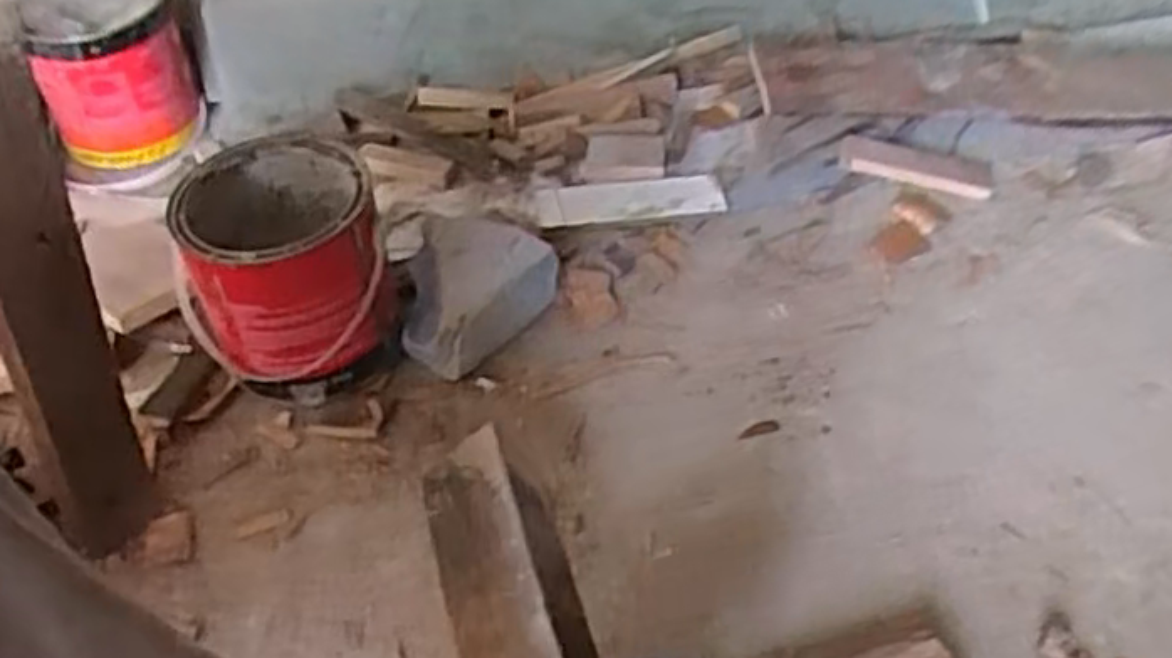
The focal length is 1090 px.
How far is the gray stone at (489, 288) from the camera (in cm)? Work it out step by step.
Edges: (457, 216), (457, 380)
Real span ≈ 13.8 cm
Span in pixels = 380 - 216 = 164 px
Depth = focal length · real span / span in pixels = 1090 · 13.8 / 164 = 91.7 cm
